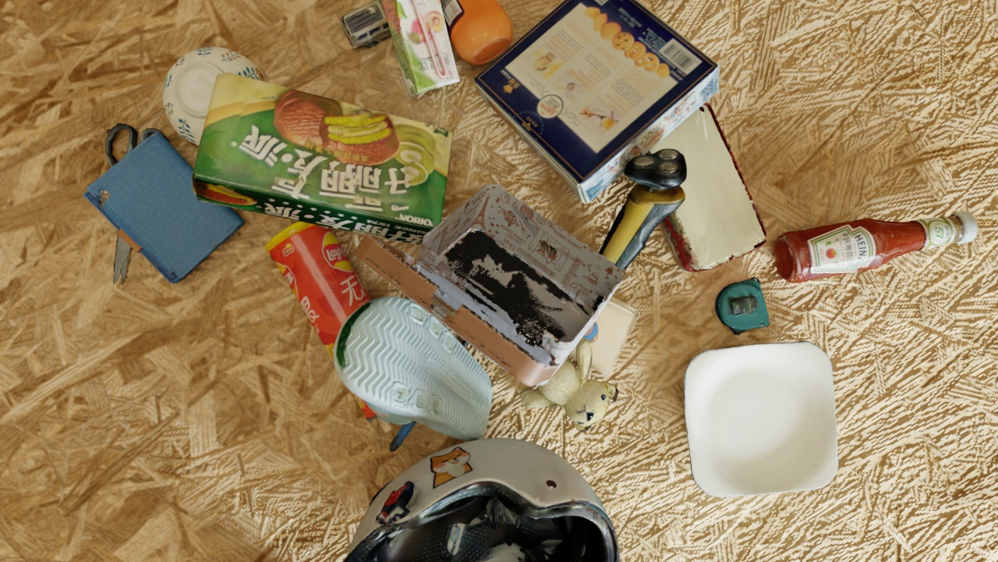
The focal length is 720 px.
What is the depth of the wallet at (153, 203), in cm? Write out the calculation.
Edge pixels: (106, 136), (214, 250)
Physical size parallel to the image plane: about 16.8 cm
Size in pixels = sqrt((214 - 106)^2 + (250 - 136)^2) = 157 px
Distance = focal length * physical size / size in pixels = 720 * 16.8 / 157 = 77.0 cm
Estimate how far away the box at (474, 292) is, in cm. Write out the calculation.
Edge pixels: (364, 237), (551, 377)
Physical size parallel to the image plane: about 21.6 cm
Size in pixels = sqrt((551 - 364)^2 + (377 - 237)^2) = 234 px
Distance = focal length * physical size / size in pixels = 720 * 21.6 / 234 = 66.5 cm
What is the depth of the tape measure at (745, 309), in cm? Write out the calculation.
Edge pixels: (733, 283), (746, 330)
Physical size parallel to the image plane: about 5.4 cm
Size in pixels = sqrt((746 - 733)^2 + (330 - 283)^2) = 49 px
Distance = focal length * physical size / size in pixels = 720 * 5.4 / 49 = 79.3 cm
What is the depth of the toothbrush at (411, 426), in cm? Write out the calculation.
Edge pixels: (461, 338), (394, 451)
Physical size parallel to the image plane: about 14.5 cm
Size in pixels = sqrt((461 - 394)^2 + (451 - 338)^2) = 131 px
Distance = focal length * physical size / size in pixels = 720 * 14.5 / 131 = 79.7 cm
